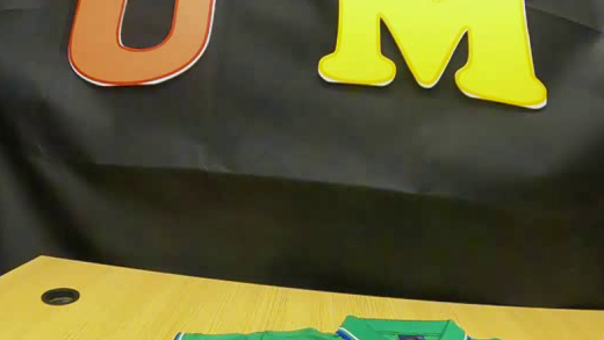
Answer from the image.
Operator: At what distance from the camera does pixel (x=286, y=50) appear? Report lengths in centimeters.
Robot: approximately 56.0 centimeters
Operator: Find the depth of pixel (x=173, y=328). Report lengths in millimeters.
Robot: approximately 371 millimeters
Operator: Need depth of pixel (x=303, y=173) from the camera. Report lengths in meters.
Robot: approximately 0.548 meters
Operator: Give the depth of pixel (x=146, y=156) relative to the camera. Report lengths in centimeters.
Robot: approximately 56.6 centimeters
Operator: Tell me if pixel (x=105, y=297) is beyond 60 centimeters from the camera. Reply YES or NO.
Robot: NO
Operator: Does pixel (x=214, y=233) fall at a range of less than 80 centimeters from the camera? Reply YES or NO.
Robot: YES
